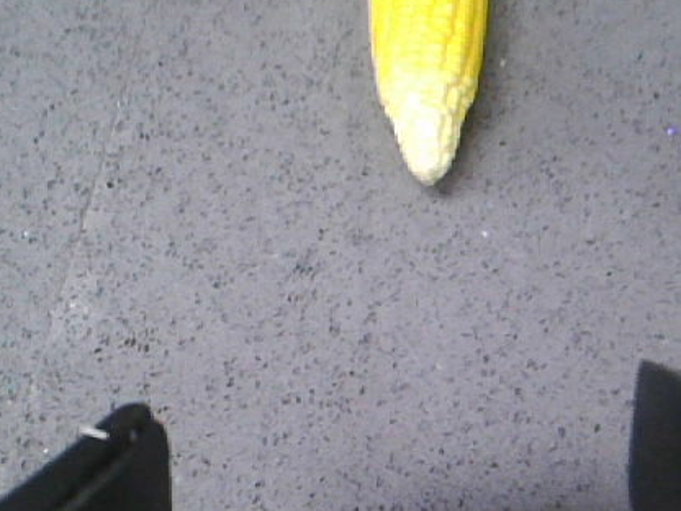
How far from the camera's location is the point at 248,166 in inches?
12.38

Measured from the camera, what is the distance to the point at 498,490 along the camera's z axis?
0.253 metres

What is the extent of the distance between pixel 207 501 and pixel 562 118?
0.635 feet

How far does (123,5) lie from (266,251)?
14.0 centimetres

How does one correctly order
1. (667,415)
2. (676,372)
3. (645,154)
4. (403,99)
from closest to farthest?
(667,415), (676,372), (403,99), (645,154)

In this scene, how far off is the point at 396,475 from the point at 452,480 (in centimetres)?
1.8

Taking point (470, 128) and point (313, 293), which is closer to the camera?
point (313, 293)

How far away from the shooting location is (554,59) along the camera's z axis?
0.330 meters

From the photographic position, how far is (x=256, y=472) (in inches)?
10.26

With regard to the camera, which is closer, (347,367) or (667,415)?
(667,415)

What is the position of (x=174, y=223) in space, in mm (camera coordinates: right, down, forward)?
(-62, -12, 305)

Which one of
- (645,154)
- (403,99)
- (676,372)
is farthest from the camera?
(645,154)

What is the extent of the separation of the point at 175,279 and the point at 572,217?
14.7 centimetres

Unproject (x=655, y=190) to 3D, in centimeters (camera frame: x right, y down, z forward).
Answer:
(11.9, -2.4, 29.8)

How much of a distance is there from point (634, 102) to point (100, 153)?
0.212 m

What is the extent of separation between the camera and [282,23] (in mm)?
348

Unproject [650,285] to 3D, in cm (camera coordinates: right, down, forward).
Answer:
(11.0, 1.1, 28.0)

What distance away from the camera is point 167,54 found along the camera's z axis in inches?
13.49

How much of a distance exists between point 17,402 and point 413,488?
13.3cm

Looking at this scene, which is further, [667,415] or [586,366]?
[586,366]

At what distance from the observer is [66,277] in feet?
0.973

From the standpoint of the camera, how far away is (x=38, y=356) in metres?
0.283

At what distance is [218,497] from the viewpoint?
0.846 ft
